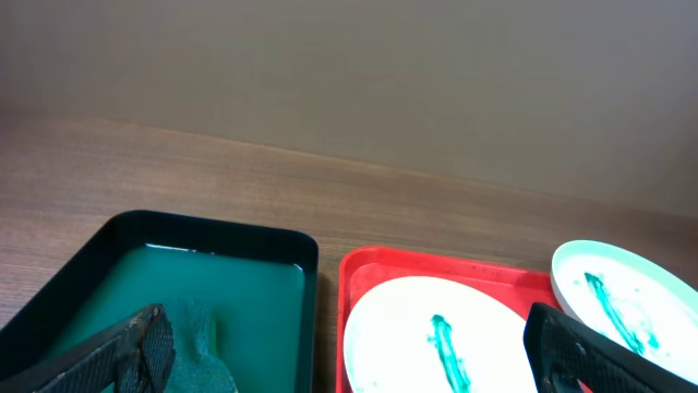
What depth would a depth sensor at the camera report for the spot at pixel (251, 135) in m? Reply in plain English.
0.593 m from the camera.
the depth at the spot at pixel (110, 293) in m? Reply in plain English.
It's about 0.282 m away.
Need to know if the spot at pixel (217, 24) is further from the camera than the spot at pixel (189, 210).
Yes
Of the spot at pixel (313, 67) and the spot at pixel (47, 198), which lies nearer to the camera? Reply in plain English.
the spot at pixel (47, 198)
